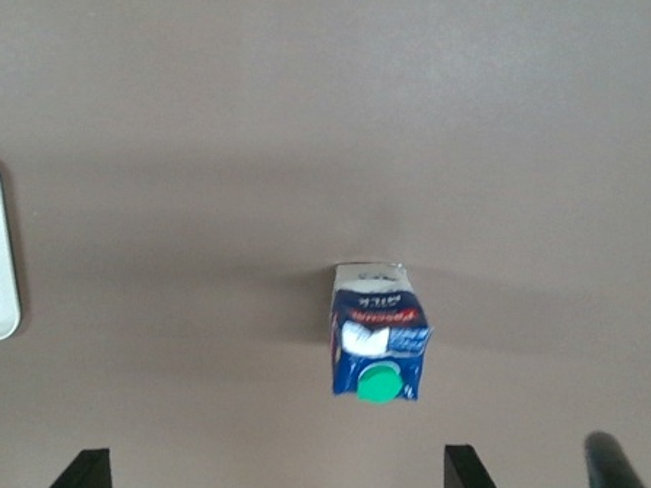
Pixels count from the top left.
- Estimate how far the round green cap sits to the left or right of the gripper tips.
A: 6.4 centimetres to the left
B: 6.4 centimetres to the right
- B: 6.4 centimetres to the right
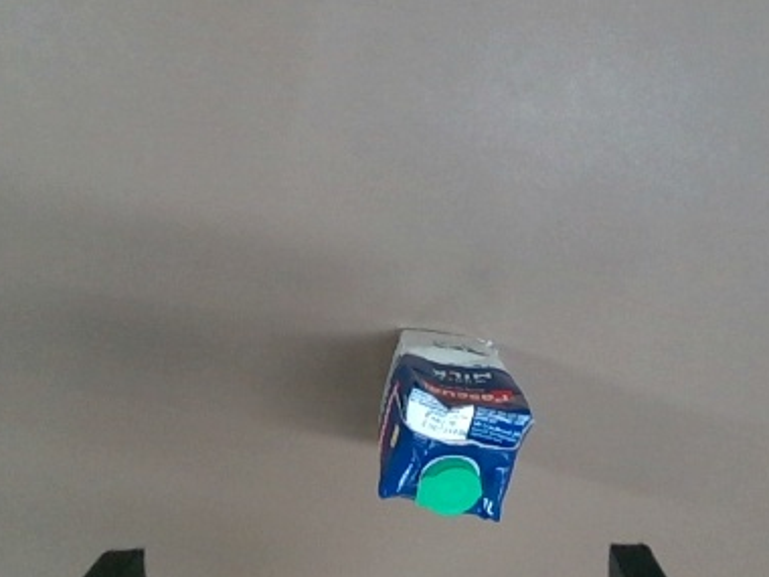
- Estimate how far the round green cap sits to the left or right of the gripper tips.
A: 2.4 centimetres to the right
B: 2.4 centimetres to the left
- A: 2.4 centimetres to the right
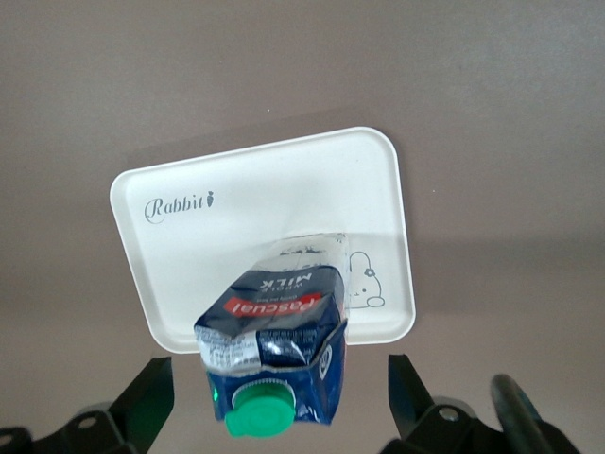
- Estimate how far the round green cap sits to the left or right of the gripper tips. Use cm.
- 0.8 centimetres to the left
